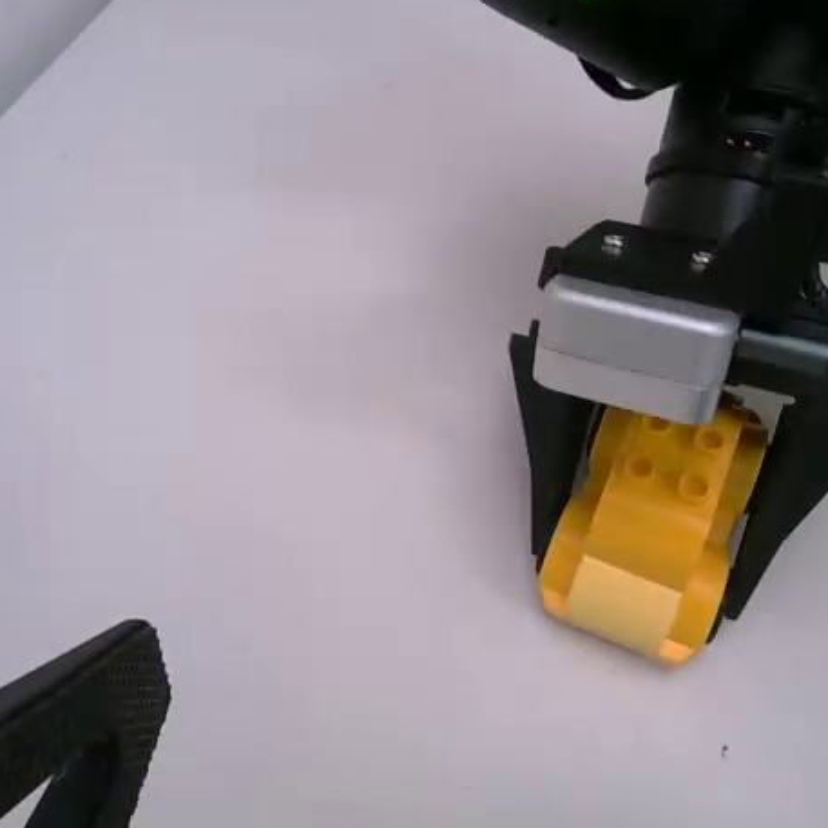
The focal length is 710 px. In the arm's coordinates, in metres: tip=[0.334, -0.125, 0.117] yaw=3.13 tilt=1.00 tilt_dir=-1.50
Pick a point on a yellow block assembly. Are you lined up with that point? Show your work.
Yellow block assembly: pixel (665, 513)
Spot straight below the gripper: (565, 753)
Error right in the image ≈ 0.035 m
Error up in the image ≈ 0.060 m
Image right, in the arm's axes = (cos(yaw), sin(yaw)) = (cos(3.13), sin(3.13)) = (-1.000, 0.012)
Image up, in the arm's axes = (-sin(yaw), cos(yaw)) = (-0.012, -1.000)
Move = error right * image right + error up * image up = 0.035 * (-1.000, 0.012) + 0.060 * (-0.012, -1.000) = (-0.036, -0.060) m
New position = tip + move = (0.334, -0.125) + (-0.036, -0.060) = (0.298, -0.185) m
Distance to move = sqrt((-0.036)^2 + (-0.060)^2) = 0.070 m
Lined up (within 0.02 m)? 0.070 >= 0.02, so no
